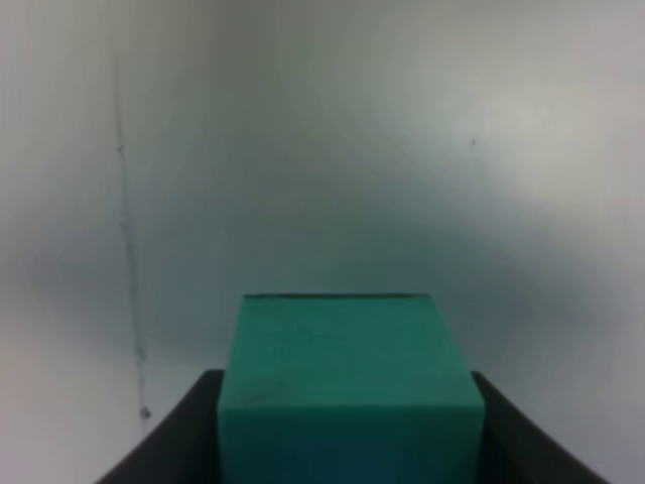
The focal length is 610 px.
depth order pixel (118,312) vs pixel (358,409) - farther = pixel (118,312)
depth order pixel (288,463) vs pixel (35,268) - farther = pixel (35,268)
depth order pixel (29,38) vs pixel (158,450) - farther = pixel (29,38)
